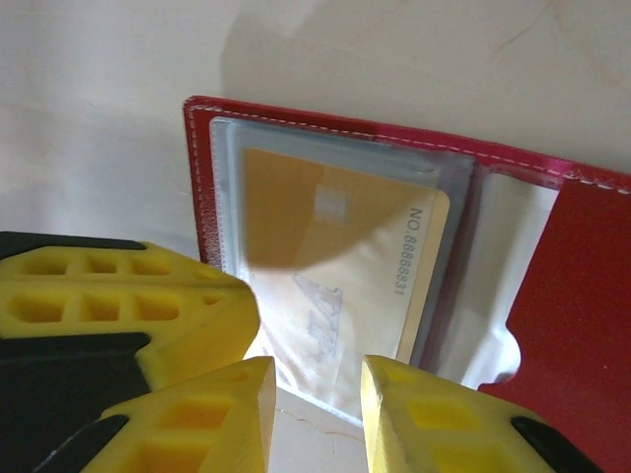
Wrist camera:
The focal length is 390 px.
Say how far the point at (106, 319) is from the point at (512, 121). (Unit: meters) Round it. 0.10
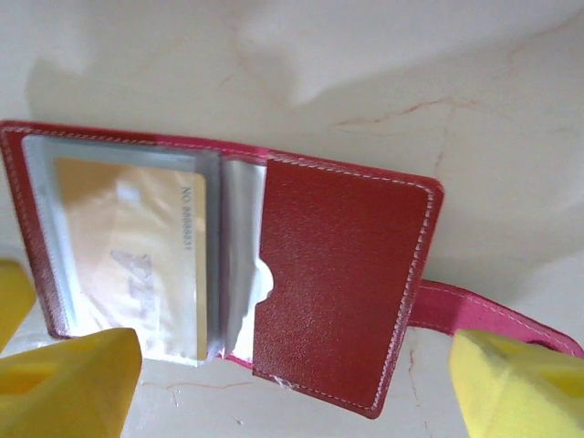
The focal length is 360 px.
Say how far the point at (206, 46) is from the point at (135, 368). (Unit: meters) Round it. 0.10
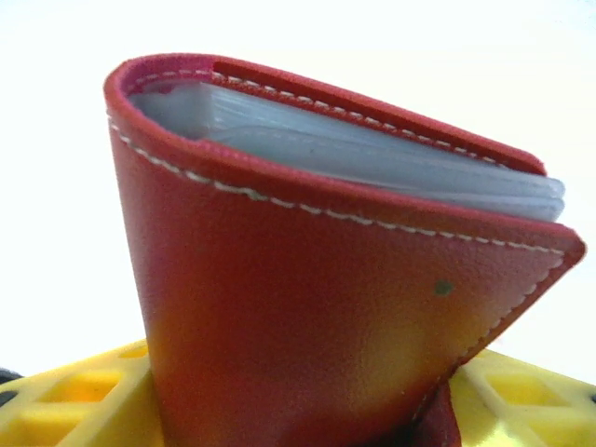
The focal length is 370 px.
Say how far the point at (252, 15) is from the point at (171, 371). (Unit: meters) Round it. 0.12
